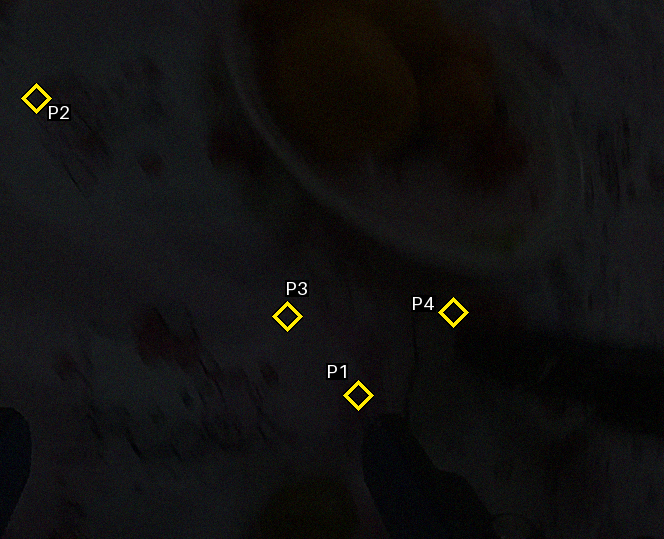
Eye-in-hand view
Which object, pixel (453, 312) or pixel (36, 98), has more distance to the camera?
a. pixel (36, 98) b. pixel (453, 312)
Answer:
b
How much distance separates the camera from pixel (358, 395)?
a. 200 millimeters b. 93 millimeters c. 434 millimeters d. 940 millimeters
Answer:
a
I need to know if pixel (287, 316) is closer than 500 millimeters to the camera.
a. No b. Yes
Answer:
b
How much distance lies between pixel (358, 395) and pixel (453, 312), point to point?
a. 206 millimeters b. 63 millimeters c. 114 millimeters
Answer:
b
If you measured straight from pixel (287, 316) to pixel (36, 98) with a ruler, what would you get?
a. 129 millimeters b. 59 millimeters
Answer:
a
